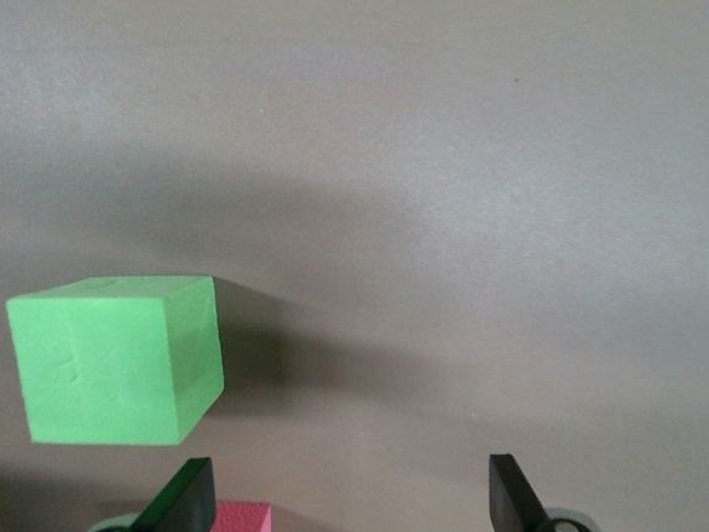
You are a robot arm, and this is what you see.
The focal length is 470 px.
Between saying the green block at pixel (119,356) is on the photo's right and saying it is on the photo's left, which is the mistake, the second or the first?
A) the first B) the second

A

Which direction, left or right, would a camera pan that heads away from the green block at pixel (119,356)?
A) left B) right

B

